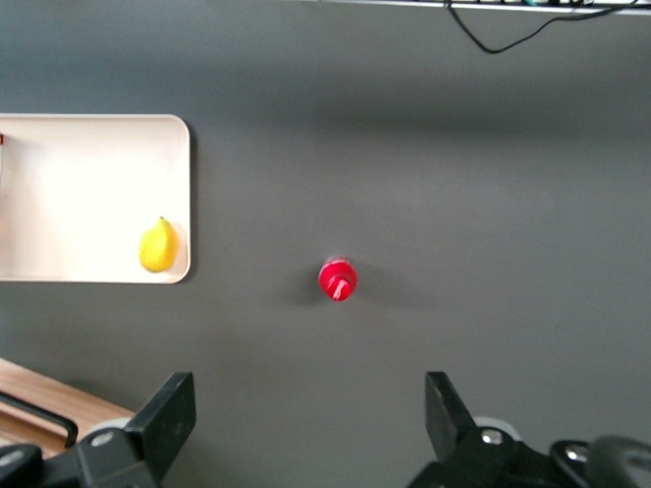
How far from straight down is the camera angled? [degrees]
around 2°
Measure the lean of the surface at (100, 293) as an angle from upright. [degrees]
around 90°
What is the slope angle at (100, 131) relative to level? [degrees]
around 0°
